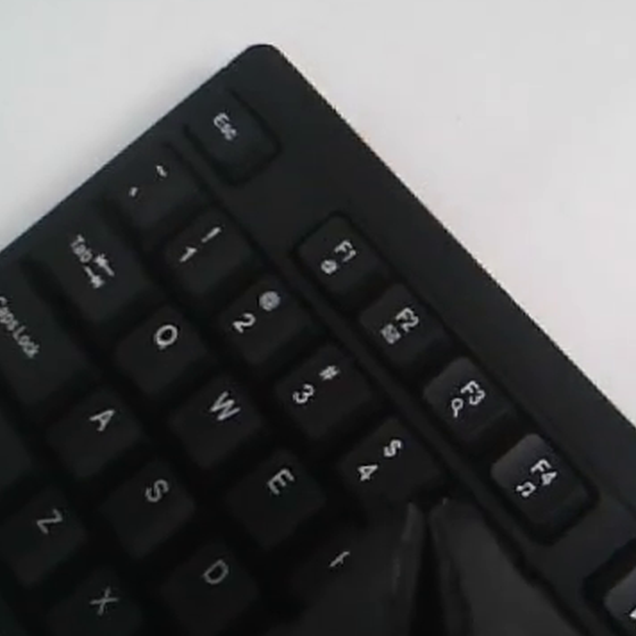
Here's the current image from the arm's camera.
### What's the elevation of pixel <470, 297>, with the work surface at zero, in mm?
20 millimetres

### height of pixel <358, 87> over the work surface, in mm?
0 millimetres

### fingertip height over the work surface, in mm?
51 millimetres

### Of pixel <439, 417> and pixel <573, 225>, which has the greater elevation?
pixel <439, 417>

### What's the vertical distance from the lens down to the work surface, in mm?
175 millimetres

